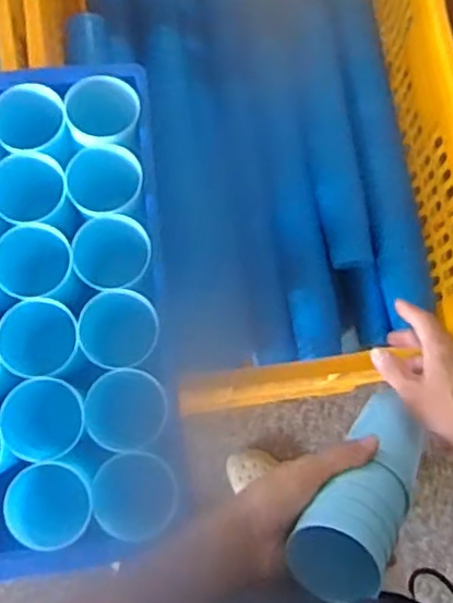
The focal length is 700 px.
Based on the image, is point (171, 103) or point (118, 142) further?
point (171, 103)

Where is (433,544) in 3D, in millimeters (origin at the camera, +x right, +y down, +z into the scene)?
(382, 445, 1351)

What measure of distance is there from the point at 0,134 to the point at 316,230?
1.429ft

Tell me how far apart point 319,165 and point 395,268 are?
0.159 m

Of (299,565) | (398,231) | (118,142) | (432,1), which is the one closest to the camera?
(299,565)

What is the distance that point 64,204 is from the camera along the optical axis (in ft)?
1.876

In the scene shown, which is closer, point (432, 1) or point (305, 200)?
point (432, 1)

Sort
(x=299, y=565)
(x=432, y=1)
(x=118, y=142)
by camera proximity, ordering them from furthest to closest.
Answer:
(x=432, y=1), (x=118, y=142), (x=299, y=565)

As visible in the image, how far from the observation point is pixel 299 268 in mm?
896

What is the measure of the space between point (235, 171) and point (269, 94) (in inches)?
4.25

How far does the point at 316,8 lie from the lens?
0.884 metres

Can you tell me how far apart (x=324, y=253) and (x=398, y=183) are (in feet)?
0.418

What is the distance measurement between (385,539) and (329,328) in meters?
0.422

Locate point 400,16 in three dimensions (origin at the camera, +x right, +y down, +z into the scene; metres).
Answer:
(0.215, -0.352, 0.844)

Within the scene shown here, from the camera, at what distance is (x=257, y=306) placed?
0.907m

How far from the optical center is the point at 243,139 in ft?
2.917

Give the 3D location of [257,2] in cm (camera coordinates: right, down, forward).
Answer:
(4.1, -39.9, 90.5)

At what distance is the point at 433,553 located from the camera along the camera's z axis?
1.348 m

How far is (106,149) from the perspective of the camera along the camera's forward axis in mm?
580

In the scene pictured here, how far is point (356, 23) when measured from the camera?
35.08 inches

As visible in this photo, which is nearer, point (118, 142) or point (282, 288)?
point (118, 142)

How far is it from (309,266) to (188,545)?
496 millimetres

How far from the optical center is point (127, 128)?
1.918 ft
